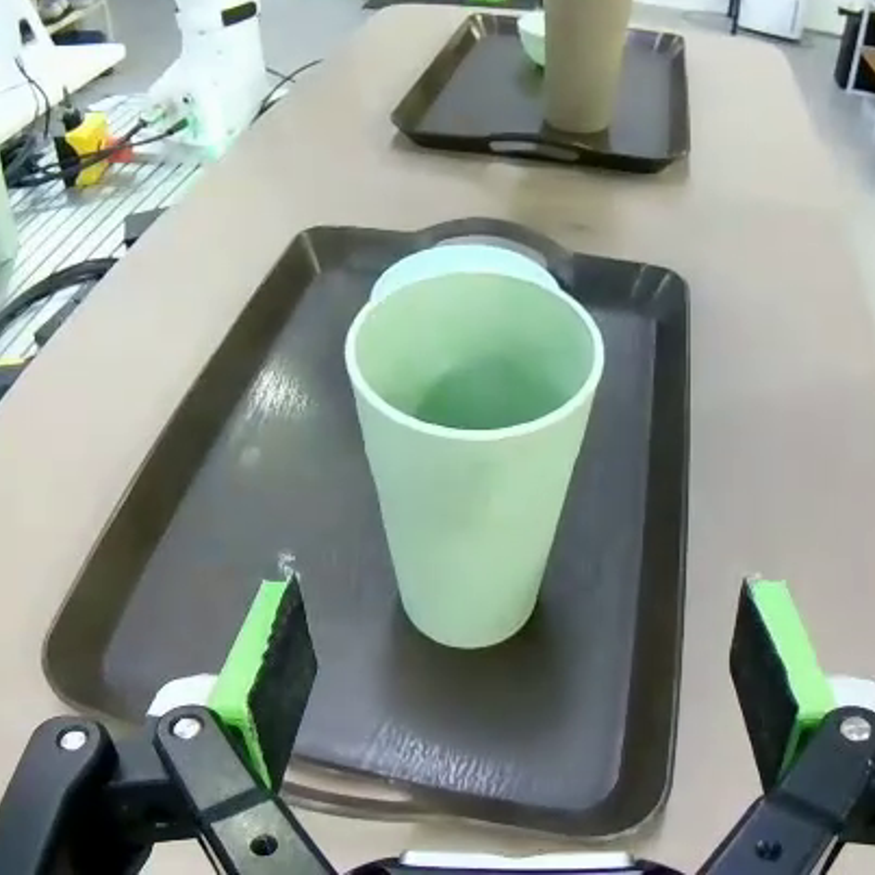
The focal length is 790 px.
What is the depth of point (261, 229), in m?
0.622
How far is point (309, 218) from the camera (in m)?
0.635
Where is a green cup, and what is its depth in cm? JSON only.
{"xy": [472, 463], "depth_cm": 24.3}
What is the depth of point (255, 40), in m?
0.991
